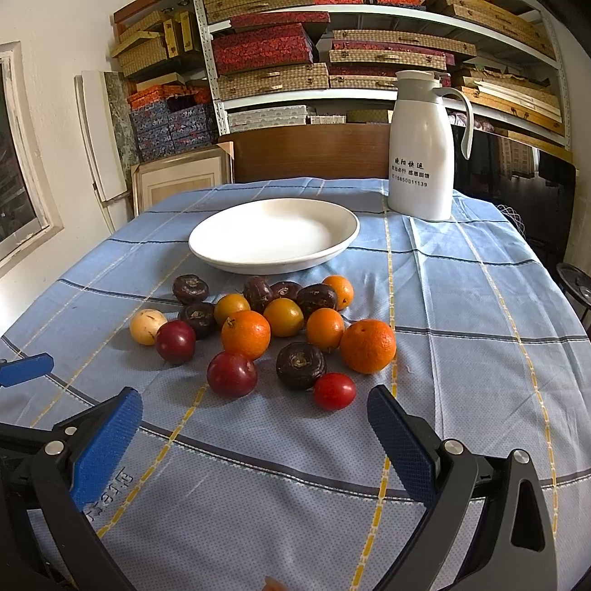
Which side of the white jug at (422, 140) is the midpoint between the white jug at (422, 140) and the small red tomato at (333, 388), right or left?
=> Left
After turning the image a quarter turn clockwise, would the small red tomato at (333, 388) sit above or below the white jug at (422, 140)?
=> Above
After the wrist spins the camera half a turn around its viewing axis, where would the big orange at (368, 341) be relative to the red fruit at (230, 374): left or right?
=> Left
